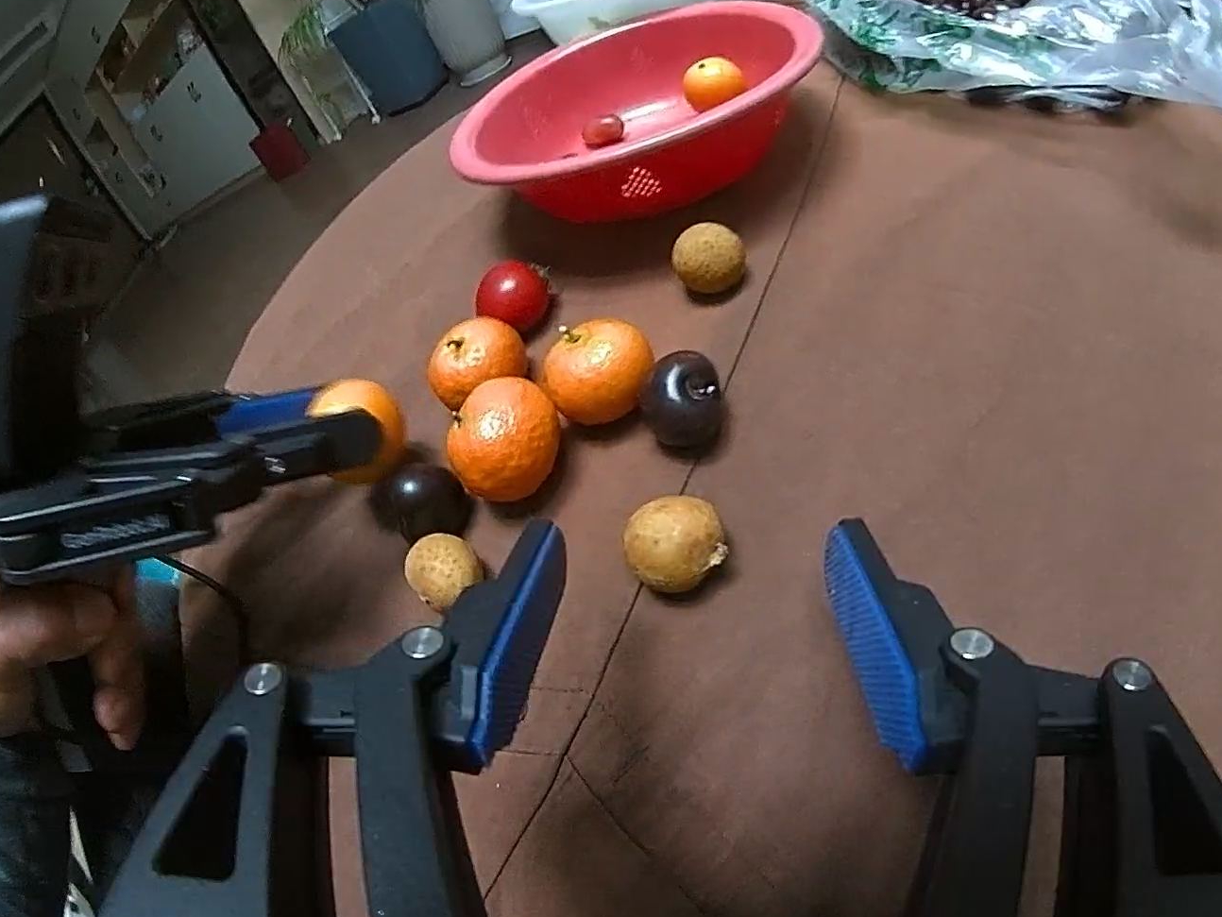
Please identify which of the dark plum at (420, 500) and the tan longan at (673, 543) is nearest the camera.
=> The tan longan, by the look of it.
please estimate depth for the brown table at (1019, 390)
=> The brown table at (1019, 390) sits about 16.5 cm away.
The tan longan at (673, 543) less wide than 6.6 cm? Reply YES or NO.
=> YES
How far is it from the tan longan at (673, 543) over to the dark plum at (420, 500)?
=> About 9.0 cm.
